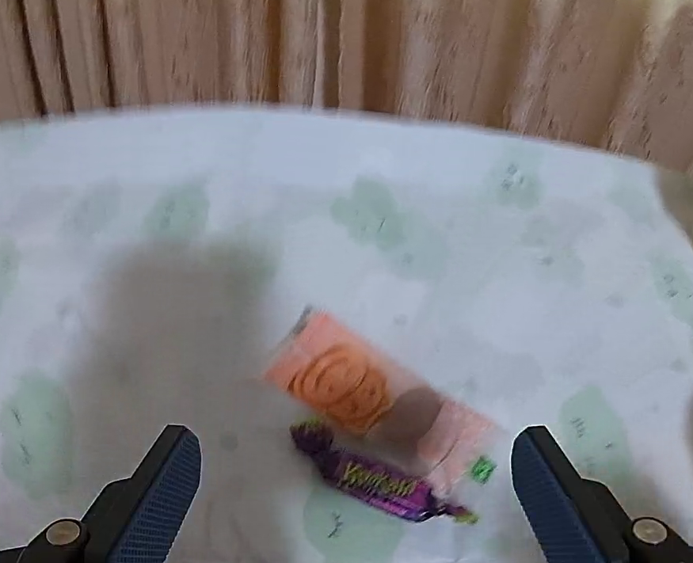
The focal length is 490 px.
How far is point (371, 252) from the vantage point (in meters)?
0.289

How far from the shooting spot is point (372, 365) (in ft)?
0.722

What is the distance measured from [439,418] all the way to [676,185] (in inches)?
13.85

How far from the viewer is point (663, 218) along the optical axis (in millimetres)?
353

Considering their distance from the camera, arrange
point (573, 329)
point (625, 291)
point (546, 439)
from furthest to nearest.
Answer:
1. point (625, 291)
2. point (573, 329)
3. point (546, 439)

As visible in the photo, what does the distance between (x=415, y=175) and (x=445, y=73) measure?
559 mm

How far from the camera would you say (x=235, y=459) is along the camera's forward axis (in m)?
0.196

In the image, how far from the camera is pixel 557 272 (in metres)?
0.291

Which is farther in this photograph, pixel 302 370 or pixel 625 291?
pixel 625 291

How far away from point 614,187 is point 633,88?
51.0 centimetres

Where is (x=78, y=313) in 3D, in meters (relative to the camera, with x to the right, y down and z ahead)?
(-0.148, 0.016, 0.241)

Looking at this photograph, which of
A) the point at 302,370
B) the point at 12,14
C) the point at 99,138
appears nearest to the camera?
the point at 302,370

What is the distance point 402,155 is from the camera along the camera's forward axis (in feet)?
1.128

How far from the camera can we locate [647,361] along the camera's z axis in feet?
0.813

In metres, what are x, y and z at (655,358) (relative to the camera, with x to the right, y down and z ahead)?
(0.187, 0.045, 0.250)

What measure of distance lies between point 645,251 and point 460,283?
16.5 cm

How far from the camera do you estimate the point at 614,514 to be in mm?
72

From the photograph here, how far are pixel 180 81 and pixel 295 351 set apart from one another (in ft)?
2.433

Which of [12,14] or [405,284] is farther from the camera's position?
[12,14]

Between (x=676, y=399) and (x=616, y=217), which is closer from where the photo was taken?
(x=676, y=399)

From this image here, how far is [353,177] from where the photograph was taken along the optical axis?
1.110 feet

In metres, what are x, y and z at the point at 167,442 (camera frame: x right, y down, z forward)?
(-0.041, 0.036, 0.101)

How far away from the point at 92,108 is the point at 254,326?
27.65 inches
